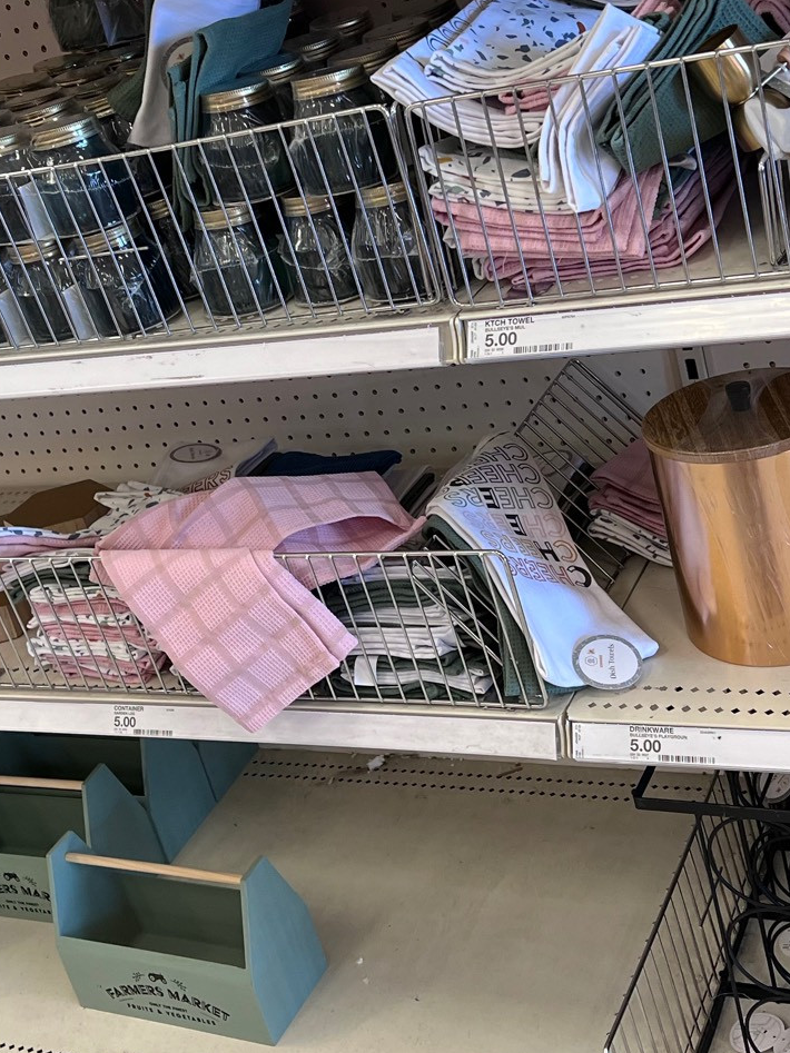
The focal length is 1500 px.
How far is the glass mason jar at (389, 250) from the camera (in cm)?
131.9
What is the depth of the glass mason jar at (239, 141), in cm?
133.7
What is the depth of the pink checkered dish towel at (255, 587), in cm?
147.2
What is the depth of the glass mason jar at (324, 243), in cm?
136.6
